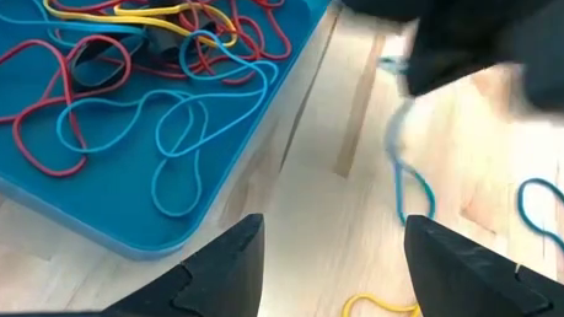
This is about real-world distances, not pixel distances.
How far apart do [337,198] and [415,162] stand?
0.07 meters

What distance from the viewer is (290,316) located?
0.21 meters

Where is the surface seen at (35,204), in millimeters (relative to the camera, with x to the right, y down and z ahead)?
(-121, 23, 199)

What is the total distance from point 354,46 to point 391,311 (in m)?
0.20

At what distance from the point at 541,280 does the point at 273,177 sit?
0.19 m

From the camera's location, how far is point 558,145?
34.9 cm

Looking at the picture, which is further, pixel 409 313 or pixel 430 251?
pixel 409 313

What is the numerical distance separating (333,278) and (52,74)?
199mm

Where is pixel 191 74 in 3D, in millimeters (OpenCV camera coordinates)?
(-56, -52, 251)

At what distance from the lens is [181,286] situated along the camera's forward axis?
6.6cm

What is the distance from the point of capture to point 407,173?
0.28m

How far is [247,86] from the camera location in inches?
10.54

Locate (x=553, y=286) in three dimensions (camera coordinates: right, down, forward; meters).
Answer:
(0.045, 0.022, 0.064)

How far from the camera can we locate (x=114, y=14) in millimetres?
257

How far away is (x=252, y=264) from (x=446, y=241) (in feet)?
0.14

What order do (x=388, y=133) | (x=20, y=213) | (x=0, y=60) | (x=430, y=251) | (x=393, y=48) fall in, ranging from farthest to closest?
1. (x=393, y=48)
2. (x=388, y=133)
3. (x=0, y=60)
4. (x=20, y=213)
5. (x=430, y=251)

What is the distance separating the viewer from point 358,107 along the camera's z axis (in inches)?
11.57

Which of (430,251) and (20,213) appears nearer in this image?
(430,251)

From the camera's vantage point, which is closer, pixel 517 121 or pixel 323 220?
pixel 323 220

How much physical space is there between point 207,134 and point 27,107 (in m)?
0.10

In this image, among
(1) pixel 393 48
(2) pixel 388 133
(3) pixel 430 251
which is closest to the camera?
(3) pixel 430 251

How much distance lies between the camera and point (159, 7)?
0.26m

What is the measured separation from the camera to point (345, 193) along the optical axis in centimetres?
25.9
